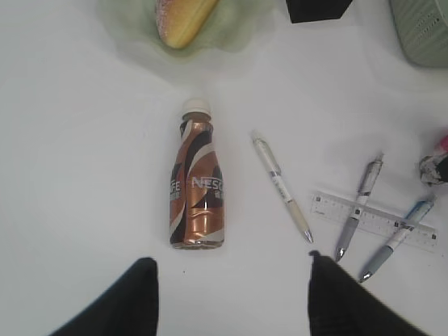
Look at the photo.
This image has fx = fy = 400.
Q1. What's the sideways correction so the jaws line up with the ruler?
A1. Right: 5 inches.

Q2. Looking at the image, is the pen at column 261, row 147 situated on the gripper's left or right?
A2. Right.

Q3. Which way should the end effector shift to line up with the bottle at column 197, row 216, left or right?
A3. Left.

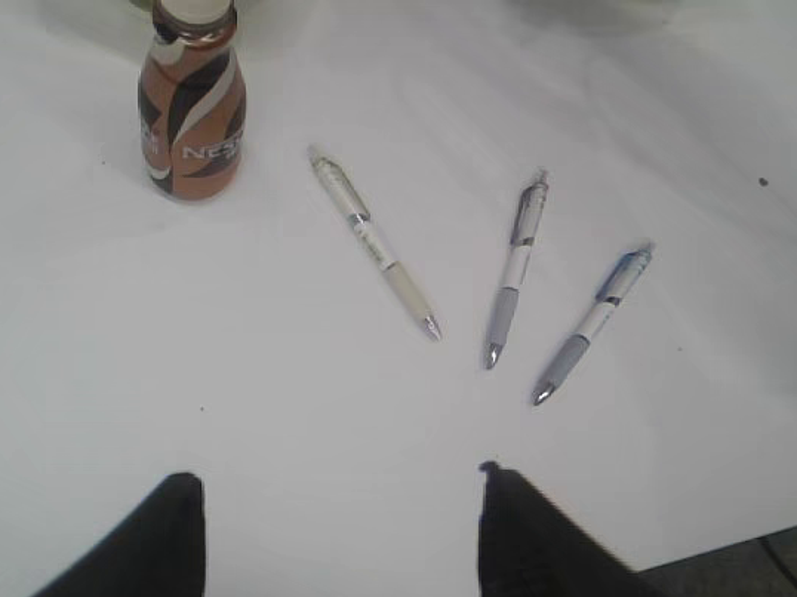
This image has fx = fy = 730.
Q4. What's the sideways correction so the jaws line up with the bottle?
A4. Left: 3 inches.

